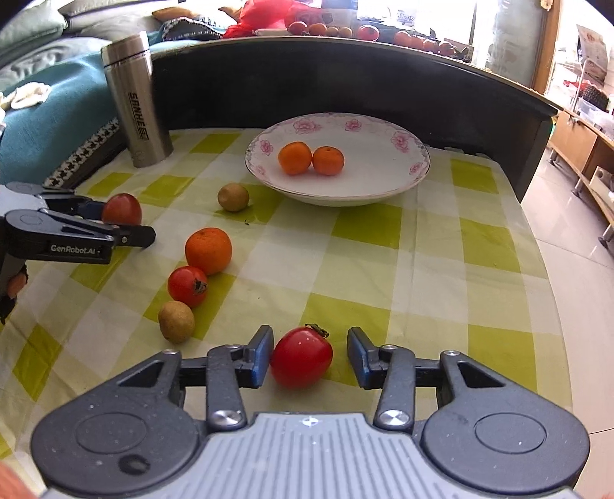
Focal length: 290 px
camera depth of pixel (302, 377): 0.12m
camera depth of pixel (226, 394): 0.07m
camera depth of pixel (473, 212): 0.24m
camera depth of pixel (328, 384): 0.15m
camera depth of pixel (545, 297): 0.17m
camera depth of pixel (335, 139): 0.32m
